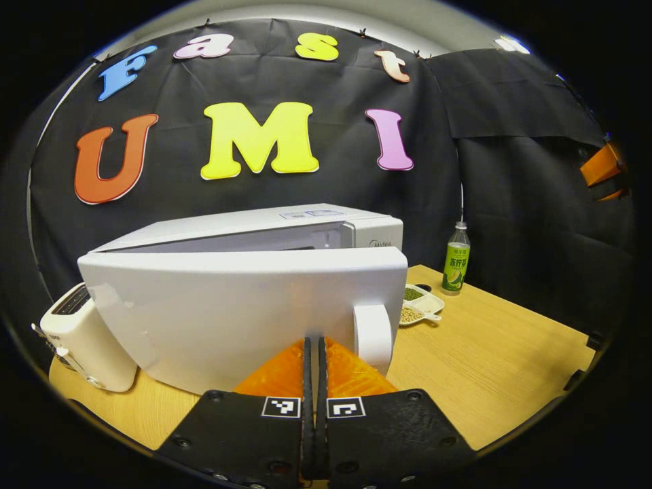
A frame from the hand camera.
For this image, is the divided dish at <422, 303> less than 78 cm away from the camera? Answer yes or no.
Yes.
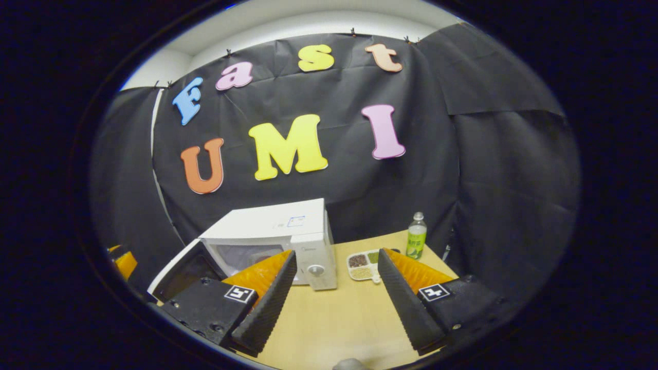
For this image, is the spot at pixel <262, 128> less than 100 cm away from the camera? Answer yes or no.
Yes.
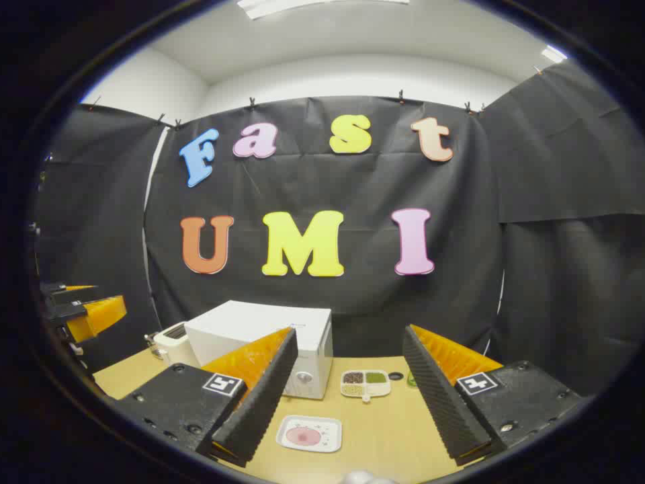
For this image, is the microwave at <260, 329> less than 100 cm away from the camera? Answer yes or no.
Yes.
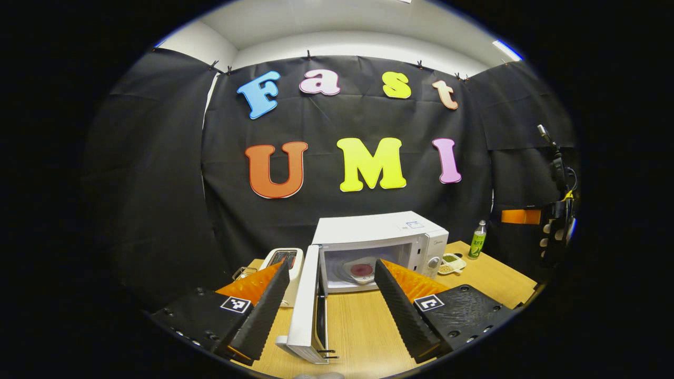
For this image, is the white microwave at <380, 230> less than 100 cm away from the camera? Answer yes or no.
Yes.
